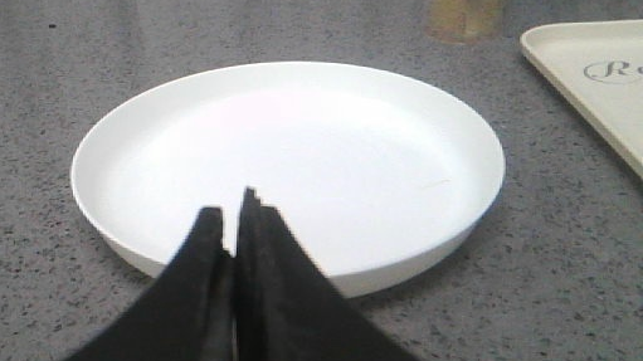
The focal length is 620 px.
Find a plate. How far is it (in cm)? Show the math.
Position in the image: (379, 167)
Edge pixels: (77, 151), (494, 196)
Span in pixels = sqrt((494 - 77)^2 + (196 - 151)^2) = 419 px
Actual span ≈ 17.4 cm
Depth = focal length * actual span / span in pixels = 620 * 17.4 / 419 = 25.7 cm
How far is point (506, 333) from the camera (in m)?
0.192
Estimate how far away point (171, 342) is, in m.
0.071
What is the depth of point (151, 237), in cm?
24.5
